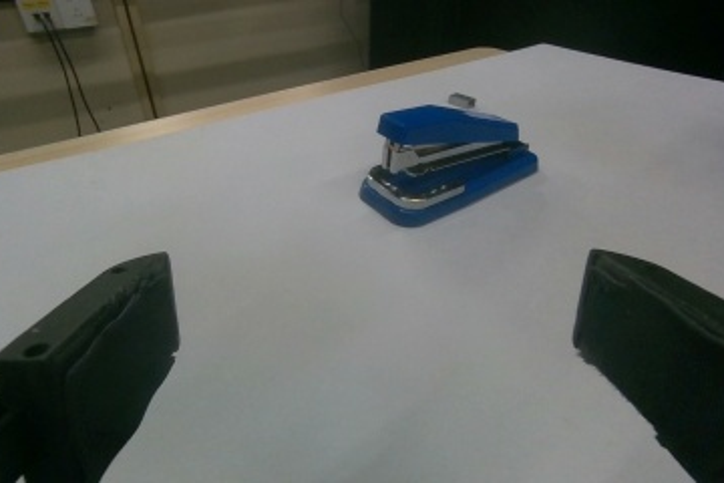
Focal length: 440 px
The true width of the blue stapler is 69 mm.
